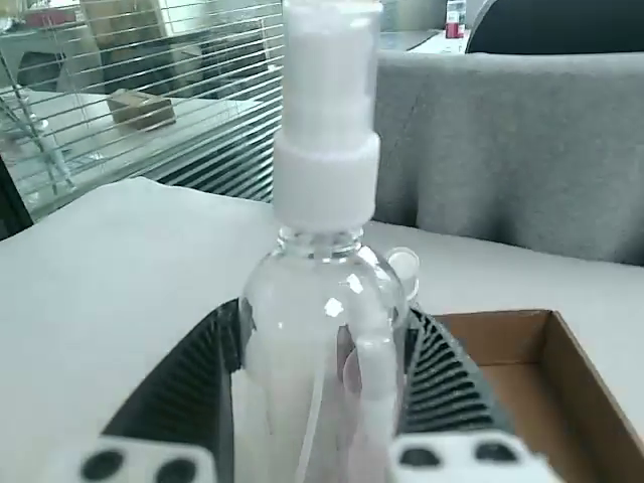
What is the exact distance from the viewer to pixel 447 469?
72 mm

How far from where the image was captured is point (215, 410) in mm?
90

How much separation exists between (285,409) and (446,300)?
1.110 ft

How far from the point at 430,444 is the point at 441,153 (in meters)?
0.423

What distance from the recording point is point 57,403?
1.159 ft

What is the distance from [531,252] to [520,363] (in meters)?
0.178

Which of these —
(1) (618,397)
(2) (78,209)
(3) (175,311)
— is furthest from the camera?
(2) (78,209)

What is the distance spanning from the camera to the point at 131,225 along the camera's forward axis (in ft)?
1.987

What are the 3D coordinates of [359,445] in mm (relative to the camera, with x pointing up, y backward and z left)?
(-54, -120, -8)

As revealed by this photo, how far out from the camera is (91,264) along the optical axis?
20.82 inches

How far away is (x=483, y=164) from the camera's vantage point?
0.449m

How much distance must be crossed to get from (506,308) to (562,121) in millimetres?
170

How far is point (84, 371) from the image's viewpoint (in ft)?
1.246

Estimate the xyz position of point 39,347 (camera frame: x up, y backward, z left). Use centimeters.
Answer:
(-9.6, -41.1, 26.2)

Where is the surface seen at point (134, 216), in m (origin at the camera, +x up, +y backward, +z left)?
(0.035, -0.630, 0.271)

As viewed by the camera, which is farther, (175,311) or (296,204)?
(175,311)

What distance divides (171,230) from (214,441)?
539 mm

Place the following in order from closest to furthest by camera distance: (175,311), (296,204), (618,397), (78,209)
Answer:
(296,204)
(618,397)
(175,311)
(78,209)

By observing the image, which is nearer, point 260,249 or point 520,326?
point 520,326

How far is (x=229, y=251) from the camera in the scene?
1.754ft

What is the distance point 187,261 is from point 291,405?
43.5 centimetres

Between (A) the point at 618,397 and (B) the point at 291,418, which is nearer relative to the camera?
(B) the point at 291,418

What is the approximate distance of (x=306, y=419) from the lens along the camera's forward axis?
4.52 inches
